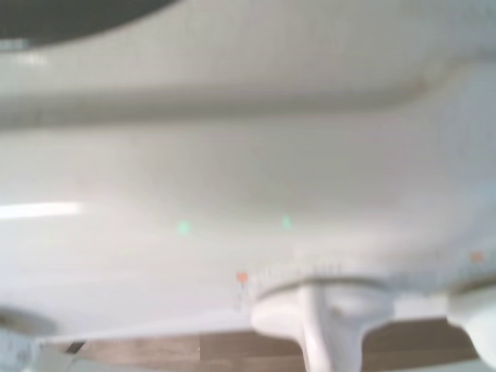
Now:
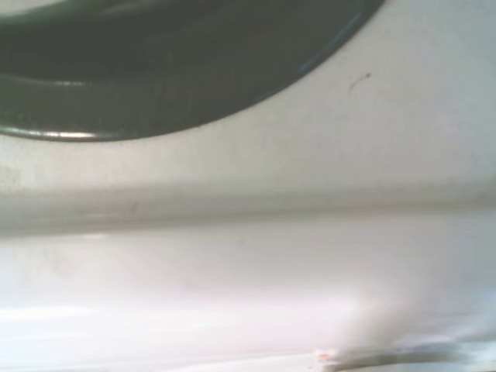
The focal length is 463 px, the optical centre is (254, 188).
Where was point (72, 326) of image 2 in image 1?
out of view
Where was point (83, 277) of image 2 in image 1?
out of view
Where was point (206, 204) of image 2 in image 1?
[110, 114]
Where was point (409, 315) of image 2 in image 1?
[305, 217]
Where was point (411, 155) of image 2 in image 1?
[313, 67]
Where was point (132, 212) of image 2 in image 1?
[37, 121]
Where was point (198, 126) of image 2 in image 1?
[103, 38]
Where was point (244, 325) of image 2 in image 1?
[145, 228]
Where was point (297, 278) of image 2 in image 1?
[190, 178]
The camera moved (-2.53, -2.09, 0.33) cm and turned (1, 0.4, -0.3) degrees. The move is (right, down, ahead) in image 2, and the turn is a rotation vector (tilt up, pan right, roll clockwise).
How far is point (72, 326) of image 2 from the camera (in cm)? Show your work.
In image 1: out of view, so can't triangulate
Depth: about 10.7 cm
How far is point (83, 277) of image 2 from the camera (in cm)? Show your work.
In image 1: out of view, so can't triangulate
Depth: about 10.3 cm
